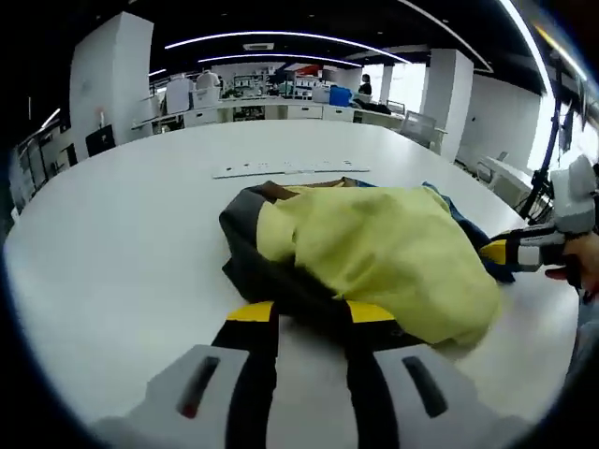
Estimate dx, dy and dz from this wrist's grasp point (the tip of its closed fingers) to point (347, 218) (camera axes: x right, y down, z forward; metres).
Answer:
(0.029, -0.051, 0.008)

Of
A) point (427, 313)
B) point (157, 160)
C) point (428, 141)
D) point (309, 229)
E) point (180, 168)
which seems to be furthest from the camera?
point (428, 141)

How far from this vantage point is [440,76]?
101.64 inches

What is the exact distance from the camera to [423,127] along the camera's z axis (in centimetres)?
212.9

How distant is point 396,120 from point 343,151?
104.81 inches

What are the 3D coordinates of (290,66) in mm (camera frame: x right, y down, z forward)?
(-579, -5011, 5039)

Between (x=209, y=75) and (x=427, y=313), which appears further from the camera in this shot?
(x=209, y=75)

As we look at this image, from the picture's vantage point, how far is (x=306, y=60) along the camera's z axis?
493.7cm

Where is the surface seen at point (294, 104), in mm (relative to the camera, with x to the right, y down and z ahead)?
(-150, -1247, 1875)

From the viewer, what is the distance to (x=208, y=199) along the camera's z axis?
0.246 metres

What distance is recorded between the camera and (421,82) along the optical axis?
3.665m

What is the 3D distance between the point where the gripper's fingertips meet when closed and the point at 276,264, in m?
0.028

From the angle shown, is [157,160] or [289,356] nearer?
[289,356]

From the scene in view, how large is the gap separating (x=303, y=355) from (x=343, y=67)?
7549 mm

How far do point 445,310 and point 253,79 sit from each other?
22.099 ft

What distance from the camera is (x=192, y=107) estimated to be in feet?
5.303

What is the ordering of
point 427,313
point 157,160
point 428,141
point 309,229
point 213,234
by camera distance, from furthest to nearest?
point 428,141, point 157,160, point 213,234, point 309,229, point 427,313

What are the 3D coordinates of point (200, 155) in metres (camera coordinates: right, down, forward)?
(-0.247, -0.146, 0.388)

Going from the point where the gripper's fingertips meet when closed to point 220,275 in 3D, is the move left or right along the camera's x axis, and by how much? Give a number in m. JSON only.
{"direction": "left", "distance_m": 0.073}

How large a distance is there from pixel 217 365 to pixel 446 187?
479mm

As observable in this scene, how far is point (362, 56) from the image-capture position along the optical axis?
475.4 cm

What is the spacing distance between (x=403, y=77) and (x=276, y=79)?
372.1 centimetres

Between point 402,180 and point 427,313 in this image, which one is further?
point 402,180

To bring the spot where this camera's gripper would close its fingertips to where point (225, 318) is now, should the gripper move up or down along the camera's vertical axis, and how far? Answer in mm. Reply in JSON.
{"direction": "down", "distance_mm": 22}

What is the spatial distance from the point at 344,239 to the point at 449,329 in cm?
9.8

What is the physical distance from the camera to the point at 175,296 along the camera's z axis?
0.416ft

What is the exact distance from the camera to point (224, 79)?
4.728m
